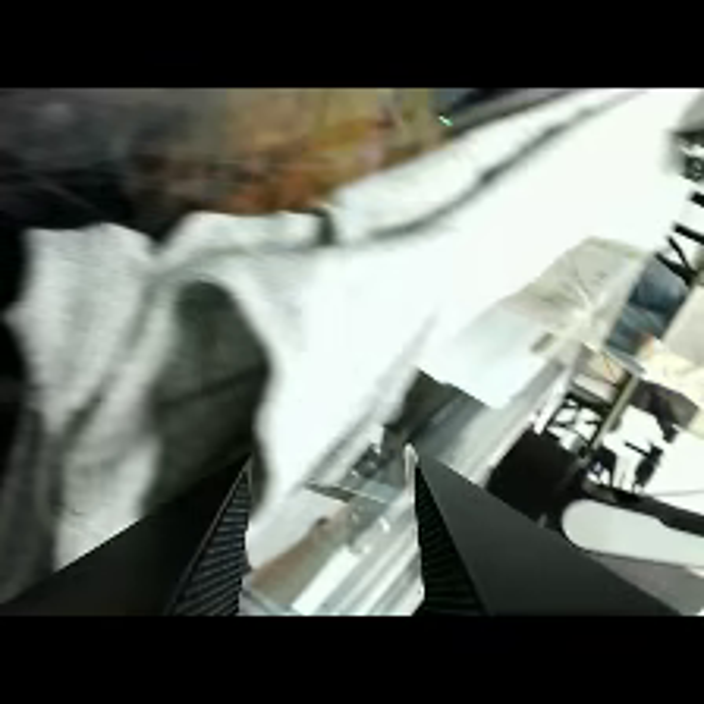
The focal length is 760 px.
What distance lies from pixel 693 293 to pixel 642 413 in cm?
106.1

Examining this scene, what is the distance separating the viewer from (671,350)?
215.0 cm

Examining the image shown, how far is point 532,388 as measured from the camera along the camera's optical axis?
0.889 metres

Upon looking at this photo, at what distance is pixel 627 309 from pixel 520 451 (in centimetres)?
160.8

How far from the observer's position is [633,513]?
0.761 metres

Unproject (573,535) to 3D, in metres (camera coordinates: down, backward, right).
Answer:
(0.179, -0.782, 0.254)

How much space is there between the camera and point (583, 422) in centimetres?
310.6

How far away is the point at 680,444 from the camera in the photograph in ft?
10.808

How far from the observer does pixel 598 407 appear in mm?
3098

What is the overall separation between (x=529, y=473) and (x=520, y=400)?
0.093 meters

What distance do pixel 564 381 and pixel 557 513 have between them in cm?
22.7

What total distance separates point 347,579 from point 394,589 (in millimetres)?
146

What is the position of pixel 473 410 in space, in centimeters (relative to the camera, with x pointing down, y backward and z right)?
(4.1, -67.5, 12.9)

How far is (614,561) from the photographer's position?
0.758 m

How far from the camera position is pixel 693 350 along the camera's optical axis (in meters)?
2.152

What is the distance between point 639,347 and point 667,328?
0.106 m

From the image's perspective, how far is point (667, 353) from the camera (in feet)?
7.047

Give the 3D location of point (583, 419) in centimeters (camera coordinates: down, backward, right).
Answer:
(23.0, -311.4, 105.1)
